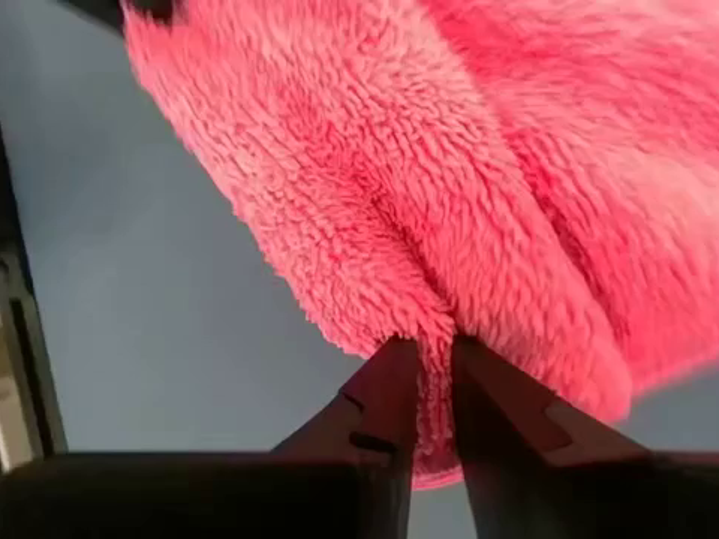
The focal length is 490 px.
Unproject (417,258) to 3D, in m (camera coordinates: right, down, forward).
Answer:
(0.012, -0.002, 0.104)

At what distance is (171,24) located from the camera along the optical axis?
0.367 feet

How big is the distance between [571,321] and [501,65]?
5.8 centimetres

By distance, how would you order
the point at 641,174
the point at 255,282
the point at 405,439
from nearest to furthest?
1. the point at 405,439
2. the point at 641,174
3. the point at 255,282

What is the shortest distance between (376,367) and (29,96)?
168 mm

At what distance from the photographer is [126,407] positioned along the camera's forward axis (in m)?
0.166

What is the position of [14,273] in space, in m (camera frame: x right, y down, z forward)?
(-0.121, 0.001, 0.175)

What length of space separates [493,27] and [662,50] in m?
0.035

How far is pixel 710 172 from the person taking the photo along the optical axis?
9.3 cm

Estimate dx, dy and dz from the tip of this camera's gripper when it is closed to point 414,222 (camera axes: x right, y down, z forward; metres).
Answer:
(-0.004, -0.029, -0.004)

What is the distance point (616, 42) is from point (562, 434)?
0.272ft

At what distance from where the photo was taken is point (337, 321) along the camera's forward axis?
0.106 m

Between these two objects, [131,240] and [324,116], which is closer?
[324,116]

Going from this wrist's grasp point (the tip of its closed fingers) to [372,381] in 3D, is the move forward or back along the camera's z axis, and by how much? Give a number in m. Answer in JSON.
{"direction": "back", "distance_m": 0.031}

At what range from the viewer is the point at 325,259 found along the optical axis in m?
0.106

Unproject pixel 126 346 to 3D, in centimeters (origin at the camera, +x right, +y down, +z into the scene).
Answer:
(-7.7, 2.6, 16.4)

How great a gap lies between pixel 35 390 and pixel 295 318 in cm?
11.5

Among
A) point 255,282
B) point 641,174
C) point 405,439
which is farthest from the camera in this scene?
point 255,282

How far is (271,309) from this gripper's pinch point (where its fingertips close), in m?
0.053

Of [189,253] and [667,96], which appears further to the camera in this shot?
[189,253]

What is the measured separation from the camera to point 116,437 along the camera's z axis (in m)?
0.169

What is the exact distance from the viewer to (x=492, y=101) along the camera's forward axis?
10.4cm

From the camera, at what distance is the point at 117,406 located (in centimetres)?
16.7

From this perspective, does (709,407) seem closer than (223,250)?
Yes

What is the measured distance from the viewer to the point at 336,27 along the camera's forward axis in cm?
10.6

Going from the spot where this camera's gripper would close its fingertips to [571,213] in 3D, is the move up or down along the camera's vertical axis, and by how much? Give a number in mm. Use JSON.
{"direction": "up", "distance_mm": 31}

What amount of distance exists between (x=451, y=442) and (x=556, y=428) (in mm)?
40
